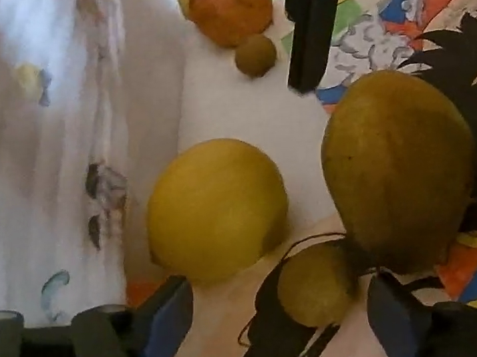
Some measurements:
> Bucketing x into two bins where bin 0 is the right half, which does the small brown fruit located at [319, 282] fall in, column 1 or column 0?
Column 0
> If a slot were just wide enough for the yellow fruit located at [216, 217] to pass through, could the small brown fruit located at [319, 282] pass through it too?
Yes
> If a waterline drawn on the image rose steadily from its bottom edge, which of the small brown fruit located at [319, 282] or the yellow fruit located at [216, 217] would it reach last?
The yellow fruit
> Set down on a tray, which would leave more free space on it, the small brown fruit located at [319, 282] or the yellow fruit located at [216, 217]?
The small brown fruit
